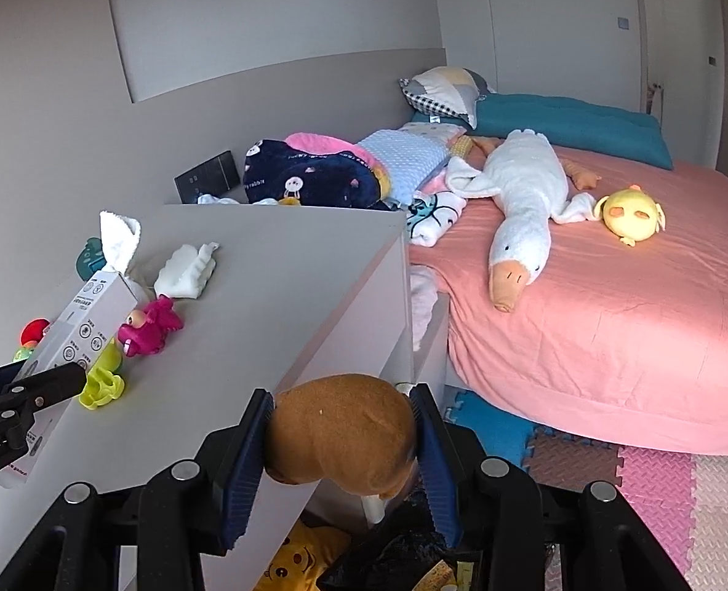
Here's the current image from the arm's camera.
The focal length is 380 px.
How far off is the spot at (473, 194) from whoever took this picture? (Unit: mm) 1014 mm or so.
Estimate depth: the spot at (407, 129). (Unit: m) Roughly 1.594 m from the viewpoint.
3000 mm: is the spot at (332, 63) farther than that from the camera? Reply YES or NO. NO
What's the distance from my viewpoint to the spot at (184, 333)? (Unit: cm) I'd say 32.7 cm.
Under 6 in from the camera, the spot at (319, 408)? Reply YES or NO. YES
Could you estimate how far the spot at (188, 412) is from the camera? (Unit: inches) The depth is 9.8 in.
